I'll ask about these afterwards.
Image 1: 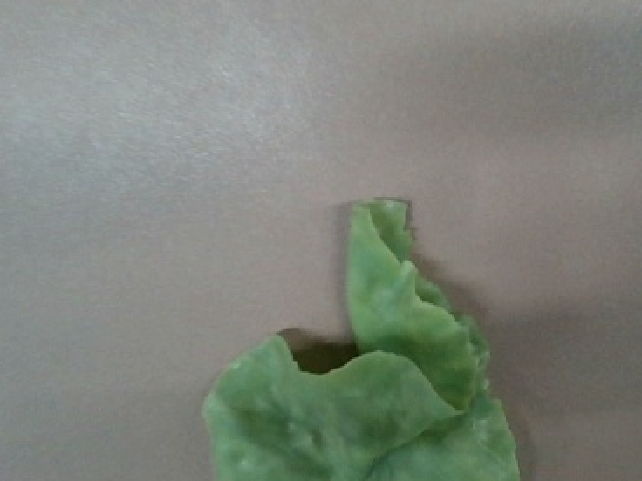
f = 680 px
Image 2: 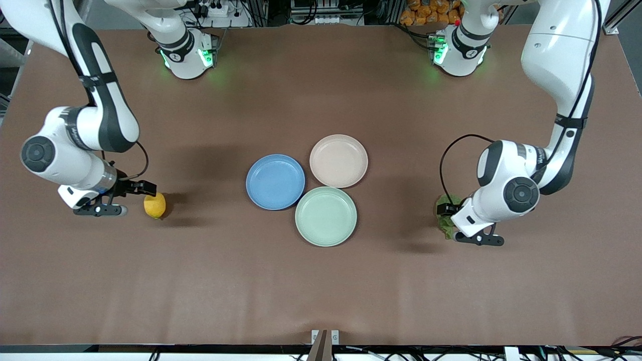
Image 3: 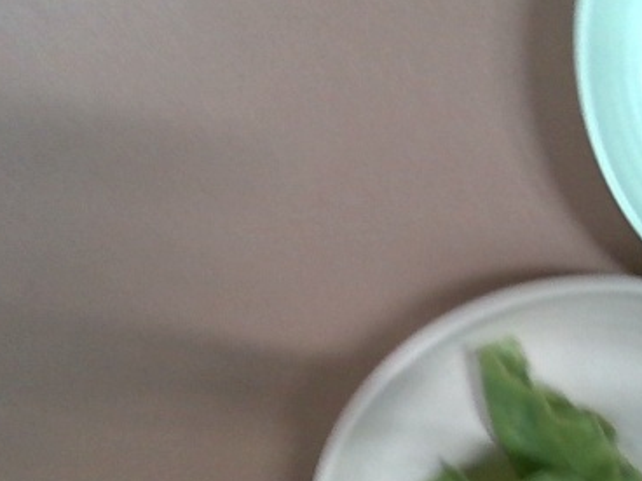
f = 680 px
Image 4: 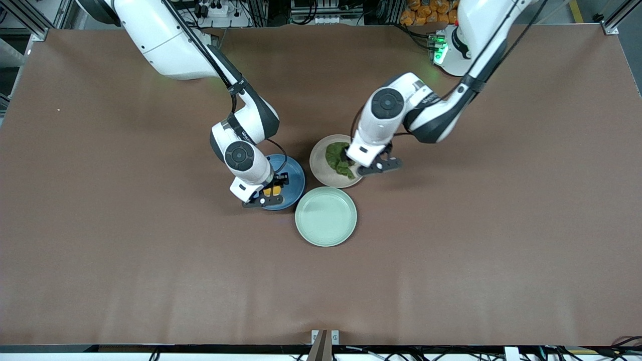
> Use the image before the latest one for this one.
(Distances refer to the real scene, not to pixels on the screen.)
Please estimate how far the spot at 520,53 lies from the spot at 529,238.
6.4 centimeters
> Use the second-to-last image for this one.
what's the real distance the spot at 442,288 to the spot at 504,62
8.3 centimeters
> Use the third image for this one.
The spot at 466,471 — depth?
24.7 centimeters
